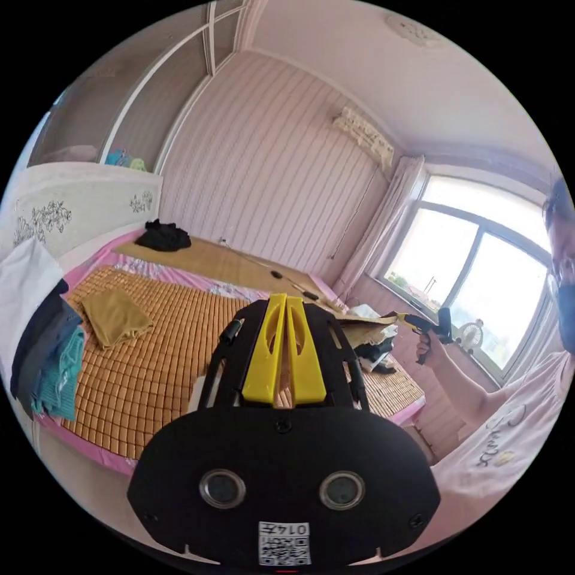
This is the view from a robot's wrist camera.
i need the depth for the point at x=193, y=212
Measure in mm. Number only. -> 1734
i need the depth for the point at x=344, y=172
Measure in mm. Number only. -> 1986
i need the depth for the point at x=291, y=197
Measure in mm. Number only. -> 2005
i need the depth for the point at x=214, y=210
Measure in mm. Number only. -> 1807
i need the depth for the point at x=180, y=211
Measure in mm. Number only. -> 1667
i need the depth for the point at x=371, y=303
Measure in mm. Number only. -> 2351
